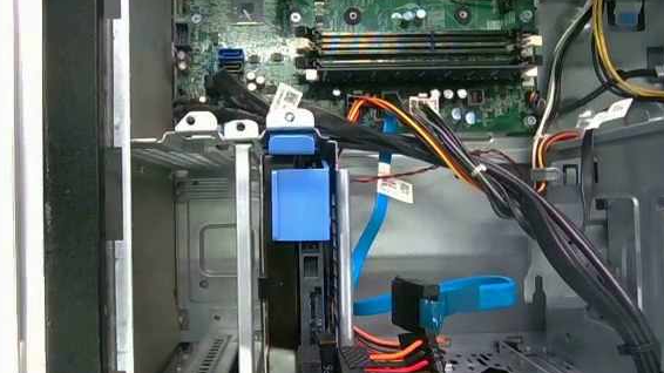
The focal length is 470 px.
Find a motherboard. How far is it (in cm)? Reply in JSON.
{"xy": [330, 0], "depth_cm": 31.7}
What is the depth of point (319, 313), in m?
0.176
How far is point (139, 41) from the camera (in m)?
0.230
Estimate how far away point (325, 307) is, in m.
0.177
